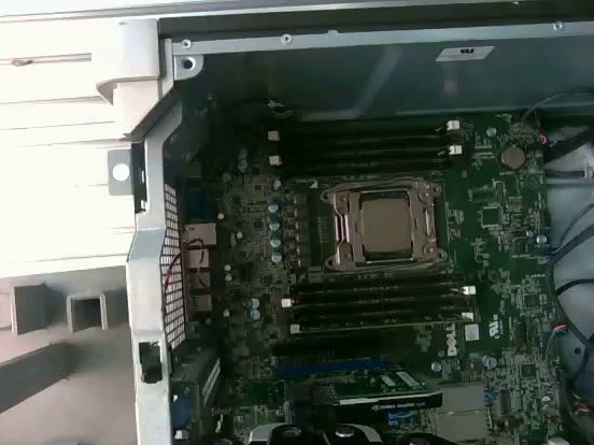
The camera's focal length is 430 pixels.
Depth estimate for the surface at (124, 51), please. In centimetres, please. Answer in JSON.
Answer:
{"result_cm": 21.0}
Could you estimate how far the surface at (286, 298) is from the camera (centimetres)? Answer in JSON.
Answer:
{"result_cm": 33.6}
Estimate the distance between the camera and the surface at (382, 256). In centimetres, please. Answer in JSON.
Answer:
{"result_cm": 35.7}
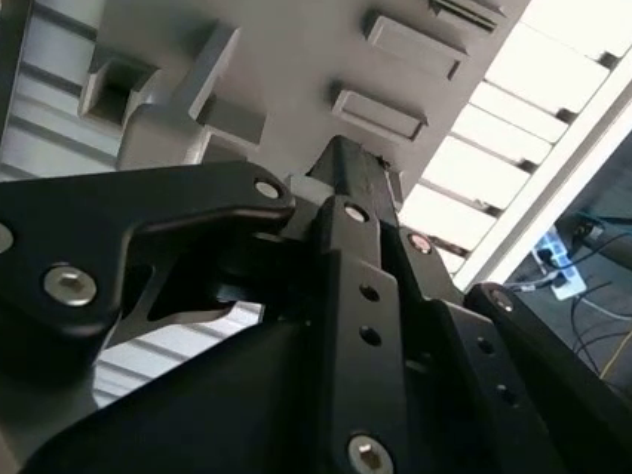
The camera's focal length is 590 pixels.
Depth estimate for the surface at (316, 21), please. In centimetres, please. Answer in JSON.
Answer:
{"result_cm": 32.6}
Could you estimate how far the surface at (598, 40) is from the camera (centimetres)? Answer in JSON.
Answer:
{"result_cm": 33.5}
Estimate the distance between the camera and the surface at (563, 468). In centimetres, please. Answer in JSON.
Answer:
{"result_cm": 7.9}
